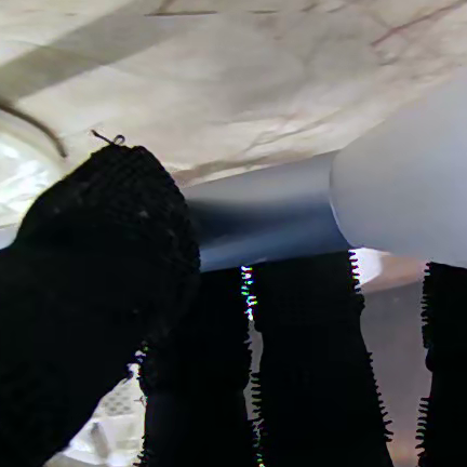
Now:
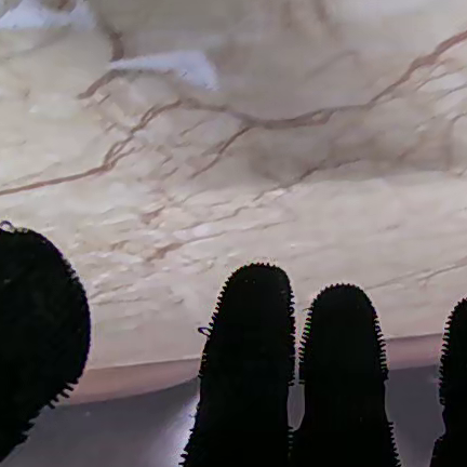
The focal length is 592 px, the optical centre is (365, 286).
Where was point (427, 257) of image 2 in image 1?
out of view
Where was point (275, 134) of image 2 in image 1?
out of view
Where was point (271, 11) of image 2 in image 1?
out of view
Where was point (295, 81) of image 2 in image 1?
out of view
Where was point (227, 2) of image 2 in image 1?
out of view
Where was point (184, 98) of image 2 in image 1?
out of view
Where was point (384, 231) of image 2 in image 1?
out of view
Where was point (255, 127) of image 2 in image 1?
out of view
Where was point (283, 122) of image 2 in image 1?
out of view
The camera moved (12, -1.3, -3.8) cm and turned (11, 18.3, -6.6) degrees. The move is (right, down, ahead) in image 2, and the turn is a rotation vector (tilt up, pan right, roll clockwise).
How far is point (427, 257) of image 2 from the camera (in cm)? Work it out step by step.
Same point in image 1: out of view, so can't triangulate
Depth by eye ≈ 32.9 cm
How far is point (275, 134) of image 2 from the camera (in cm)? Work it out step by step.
Same point in image 1: out of view, so can't triangulate
Depth by eye ≈ 19.1 cm
